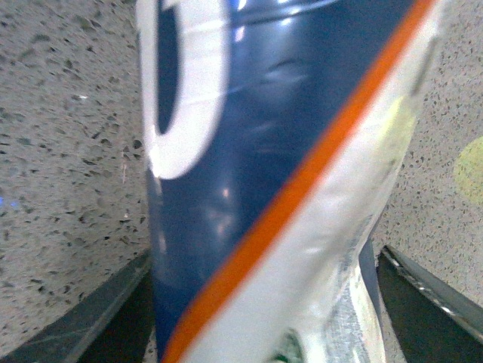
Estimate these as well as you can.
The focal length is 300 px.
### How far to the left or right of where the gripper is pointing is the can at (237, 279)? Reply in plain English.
9 mm to the left or so.

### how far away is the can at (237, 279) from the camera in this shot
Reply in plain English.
Around 83 mm.

